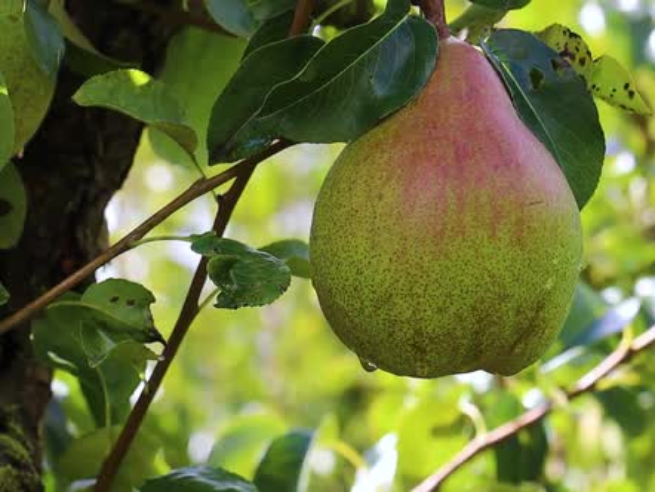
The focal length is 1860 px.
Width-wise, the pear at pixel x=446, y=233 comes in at 3.0 inches.
